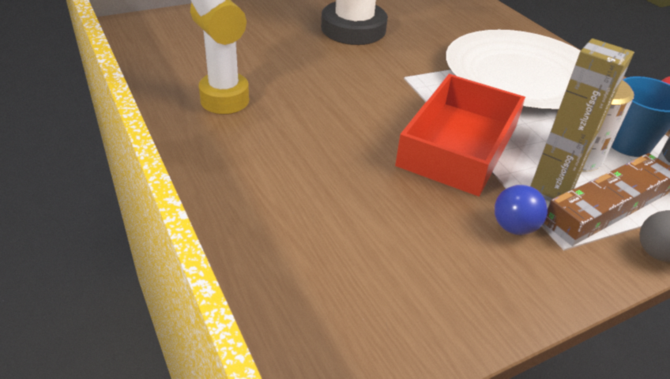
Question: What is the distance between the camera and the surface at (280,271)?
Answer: 595 millimeters

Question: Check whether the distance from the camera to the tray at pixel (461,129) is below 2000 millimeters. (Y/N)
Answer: Y

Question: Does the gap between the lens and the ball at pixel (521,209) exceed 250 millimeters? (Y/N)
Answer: Y

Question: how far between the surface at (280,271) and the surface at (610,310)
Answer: 337 millimeters

